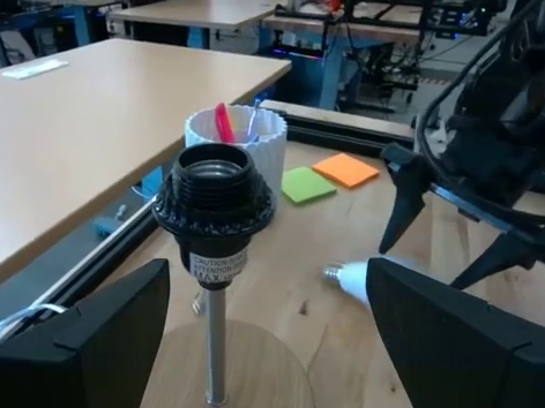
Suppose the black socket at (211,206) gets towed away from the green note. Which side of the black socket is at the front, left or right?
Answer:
Left.
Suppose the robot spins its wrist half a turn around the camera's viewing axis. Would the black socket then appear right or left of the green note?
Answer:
Right.
